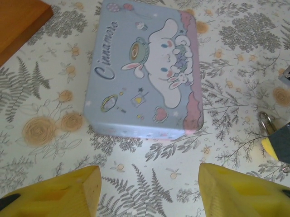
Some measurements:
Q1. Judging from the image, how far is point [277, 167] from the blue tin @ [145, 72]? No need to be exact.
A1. ~26 cm

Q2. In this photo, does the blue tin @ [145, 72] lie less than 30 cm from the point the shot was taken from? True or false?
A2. true

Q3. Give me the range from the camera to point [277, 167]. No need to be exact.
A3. ~27 cm

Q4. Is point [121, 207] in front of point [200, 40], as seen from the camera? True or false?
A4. true

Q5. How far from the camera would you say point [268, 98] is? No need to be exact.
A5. ~32 cm

